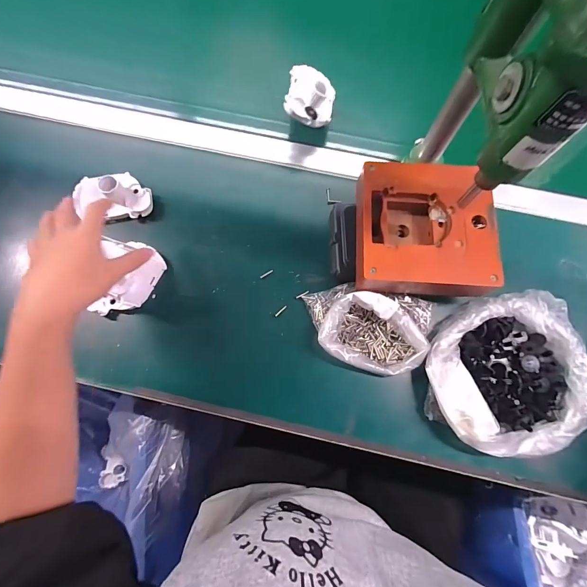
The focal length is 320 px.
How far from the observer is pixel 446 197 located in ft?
1.207

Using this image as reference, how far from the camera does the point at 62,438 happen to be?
28.2cm

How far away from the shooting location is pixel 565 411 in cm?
35.7

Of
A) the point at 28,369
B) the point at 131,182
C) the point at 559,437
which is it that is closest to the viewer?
the point at 28,369

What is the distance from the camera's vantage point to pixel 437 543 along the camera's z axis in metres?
0.516

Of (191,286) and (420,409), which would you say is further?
(191,286)

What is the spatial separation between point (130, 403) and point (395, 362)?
0.406 meters

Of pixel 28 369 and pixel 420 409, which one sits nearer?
pixel 28 369

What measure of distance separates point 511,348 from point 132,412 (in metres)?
0.542

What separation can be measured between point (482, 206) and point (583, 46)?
0.671 feet

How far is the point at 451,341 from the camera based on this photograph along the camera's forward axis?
368mm

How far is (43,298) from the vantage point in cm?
25.7

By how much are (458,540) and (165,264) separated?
61.9cm

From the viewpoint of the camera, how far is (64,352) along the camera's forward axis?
27.7 cm

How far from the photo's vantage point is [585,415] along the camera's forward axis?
0.347 metres

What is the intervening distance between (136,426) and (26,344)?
28.8cm

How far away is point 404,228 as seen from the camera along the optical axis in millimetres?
398

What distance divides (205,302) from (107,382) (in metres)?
0.148

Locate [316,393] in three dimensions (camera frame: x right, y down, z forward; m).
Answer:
(0.028, 0.119, 0.378)

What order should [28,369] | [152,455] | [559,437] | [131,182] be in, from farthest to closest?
[152,455]
[131,182]
[559,437]
[28,369]

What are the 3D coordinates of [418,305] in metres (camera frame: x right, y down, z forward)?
(0.154, 0.015, 0.392)

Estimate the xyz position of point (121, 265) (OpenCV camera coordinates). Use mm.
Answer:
(-175, -28, 321)

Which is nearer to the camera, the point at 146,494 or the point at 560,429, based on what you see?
the point at 560,429
